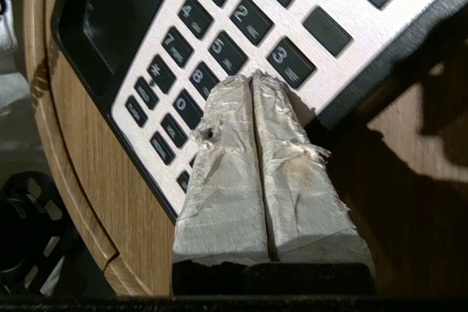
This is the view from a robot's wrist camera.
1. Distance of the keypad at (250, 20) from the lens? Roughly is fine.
12 centimeters
